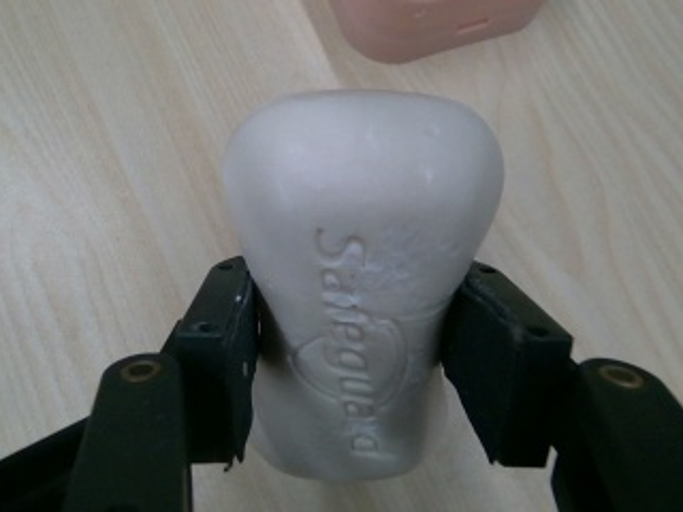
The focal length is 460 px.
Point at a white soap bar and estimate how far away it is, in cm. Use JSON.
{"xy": [363, 171], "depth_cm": 6.7}
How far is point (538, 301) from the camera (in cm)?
16.4
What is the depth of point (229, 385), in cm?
7.1
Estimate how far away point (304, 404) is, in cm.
8.2
